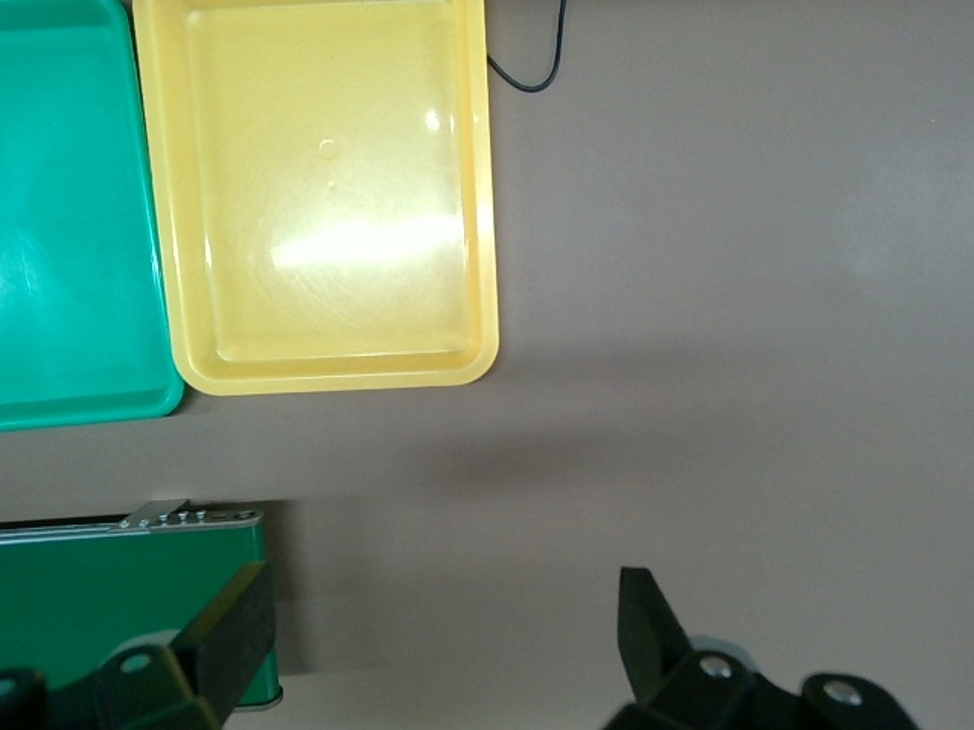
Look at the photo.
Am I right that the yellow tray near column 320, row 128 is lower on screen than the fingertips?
No.
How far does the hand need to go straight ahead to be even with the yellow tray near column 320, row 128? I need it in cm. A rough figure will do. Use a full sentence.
In the gripper's forward direction, the gap from the tips to the yellow tray near column 320, row 128 measures 34 centimeters.
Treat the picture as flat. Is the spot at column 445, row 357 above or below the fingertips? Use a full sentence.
In the picture, the spot at column 445, row 357 is above the fingertips.
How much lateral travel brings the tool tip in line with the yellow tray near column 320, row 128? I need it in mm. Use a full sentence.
The side offset from the fingertips to the yellow tray near column 320, row 128 works out to 125 millimeters to the left.
